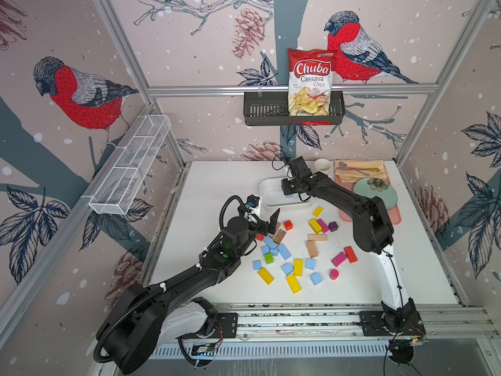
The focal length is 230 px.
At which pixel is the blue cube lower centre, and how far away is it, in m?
(287, 268), 0.855 m
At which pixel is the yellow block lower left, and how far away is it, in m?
(265, 275), 0.848 m
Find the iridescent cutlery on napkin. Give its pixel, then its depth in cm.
(343, 165), 119.3 cm
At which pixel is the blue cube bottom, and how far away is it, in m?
(316, 278), 0.832 m
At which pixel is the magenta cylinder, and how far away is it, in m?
(334, 273), 0.832 m
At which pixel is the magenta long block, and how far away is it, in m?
(338, 259), 0.882 m
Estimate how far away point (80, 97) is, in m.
0.659
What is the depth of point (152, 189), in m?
1.012
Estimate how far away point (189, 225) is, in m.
0.983
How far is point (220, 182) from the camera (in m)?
1.149
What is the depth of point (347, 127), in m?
1.120
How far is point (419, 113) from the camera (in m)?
1.039
